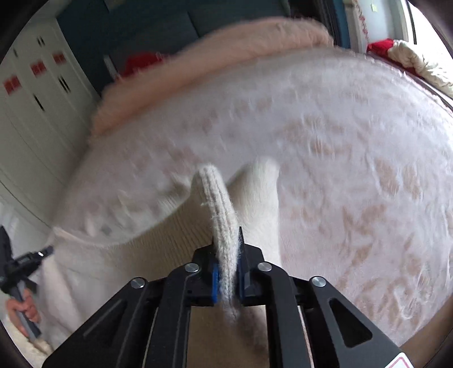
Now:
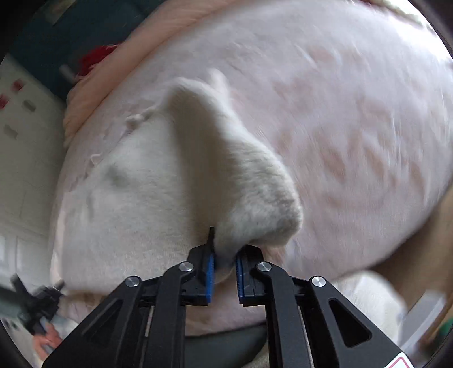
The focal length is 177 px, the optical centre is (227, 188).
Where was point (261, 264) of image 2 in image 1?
on the gripper
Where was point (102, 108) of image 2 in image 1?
[136, 124]
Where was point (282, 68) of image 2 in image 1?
[352, 187]
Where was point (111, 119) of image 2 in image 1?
[147, 150]
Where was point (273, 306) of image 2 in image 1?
on the gripper
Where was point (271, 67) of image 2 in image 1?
[342, 182]
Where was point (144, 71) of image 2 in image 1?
[191, 103]
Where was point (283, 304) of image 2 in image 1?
on the gripper
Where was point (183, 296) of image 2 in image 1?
on the gripper
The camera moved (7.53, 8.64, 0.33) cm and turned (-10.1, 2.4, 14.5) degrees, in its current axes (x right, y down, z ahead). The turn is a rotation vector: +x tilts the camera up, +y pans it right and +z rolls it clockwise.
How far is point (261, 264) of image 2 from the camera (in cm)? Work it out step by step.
Match in image 1: it moves with the camera, so can't triangulate
Estimated depth: about 8.0 cm
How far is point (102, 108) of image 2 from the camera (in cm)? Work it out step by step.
Match in image 1: (136, 124)
Lens distortion: too large to triangulate
Estimated depth: about 59.2 cm
